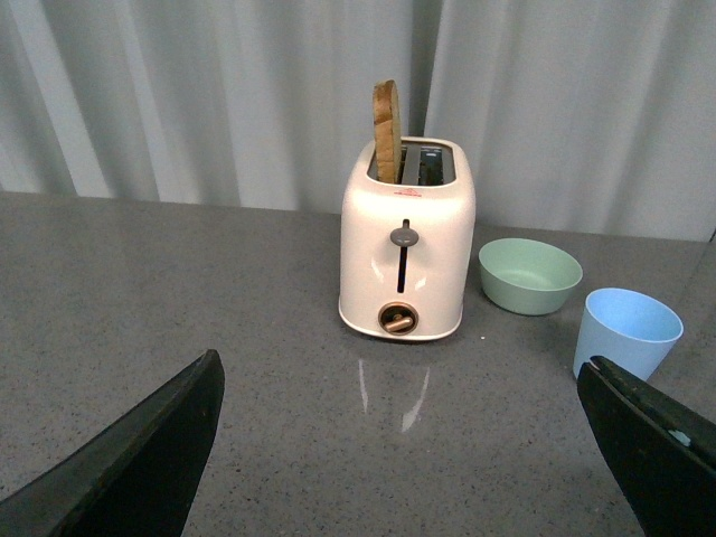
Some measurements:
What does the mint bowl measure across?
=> 11.9 cm.
